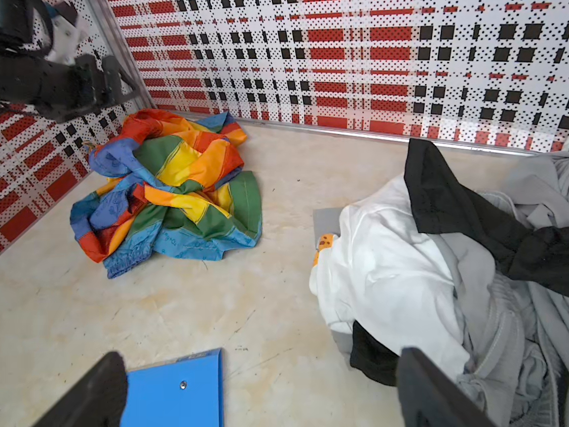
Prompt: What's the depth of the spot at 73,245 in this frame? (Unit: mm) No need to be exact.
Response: 596 mm

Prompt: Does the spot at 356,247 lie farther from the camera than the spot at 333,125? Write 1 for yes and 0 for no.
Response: 0

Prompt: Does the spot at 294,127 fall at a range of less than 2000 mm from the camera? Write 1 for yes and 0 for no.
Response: 1

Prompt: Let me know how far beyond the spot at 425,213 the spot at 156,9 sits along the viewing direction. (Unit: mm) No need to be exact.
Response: 301 mm

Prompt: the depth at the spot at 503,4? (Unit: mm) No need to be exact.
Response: 473 mm

